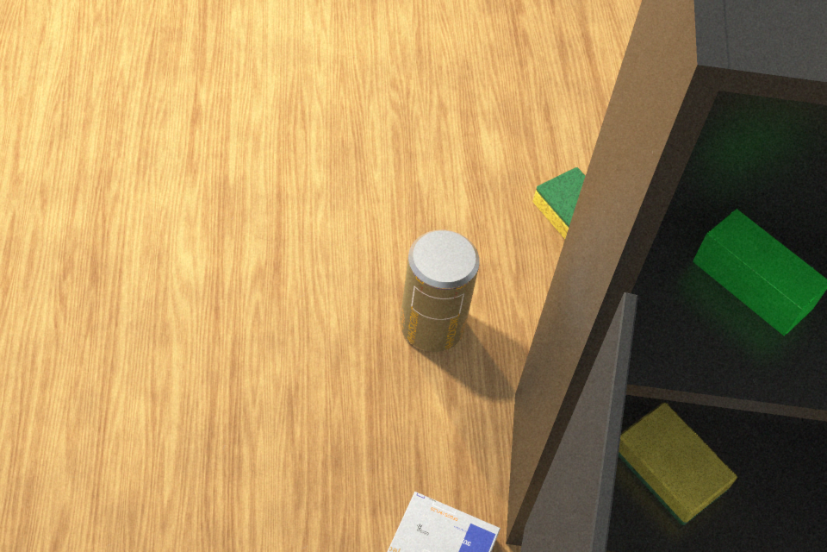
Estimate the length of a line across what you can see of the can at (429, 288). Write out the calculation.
Physical size ≈ 6.4 cm
Opposite edges: (404, 285), (472, 295)
Size in pixels = sqrt((472 - 404)^2 + (295 - 285)^2) = 69 px
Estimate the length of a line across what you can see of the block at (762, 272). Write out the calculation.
Physical size ≈ 8.6 cm
Opposite edges: (710, 231), (809, 310)
Size in pixels = sqrt((809 - 710)^2 + (310 - 231)^2) = 127 px
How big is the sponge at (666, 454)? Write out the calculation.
Physical size ≈ 9.6 cm
Opposite edges: (637, 422), (711, 503)
Size in pixels = sqrt((711 - 637)^2 + (503 - 422)^2) = 110 px
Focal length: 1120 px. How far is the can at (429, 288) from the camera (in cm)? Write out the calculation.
Distance from the camera = focal length * physical size / size in pixels = 1120 * 6.4 / 69 = 103.9 cm
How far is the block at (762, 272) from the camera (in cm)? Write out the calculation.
Distance from the camera = focal length * physical size / size in pixels = 1120 * 8.6 / 127 = 75.8 cm
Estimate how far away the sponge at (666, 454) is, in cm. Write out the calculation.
Distance from the camera = focal length * physical size / size in pixels = 1120 * 9.6 / 110 = 97.7 cm
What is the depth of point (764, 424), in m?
1.082
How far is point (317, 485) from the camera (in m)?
1.026
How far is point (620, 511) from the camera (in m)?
1.019
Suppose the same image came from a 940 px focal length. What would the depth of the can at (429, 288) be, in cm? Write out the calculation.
Distance from the camera = focal length * physical size / size in pixels = 940 * 6.4 / 69 = 87.2 cm
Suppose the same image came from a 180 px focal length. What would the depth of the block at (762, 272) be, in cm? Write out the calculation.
Distance from the camera = focal length * physical size / size in pixels = 180 * 8.6 / 127 = 12.2 cm
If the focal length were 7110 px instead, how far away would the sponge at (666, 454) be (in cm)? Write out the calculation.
Distance from the camera = focal length * physical size / size in pixels = 7110 * 9.6 / 110 = 620.5 cm
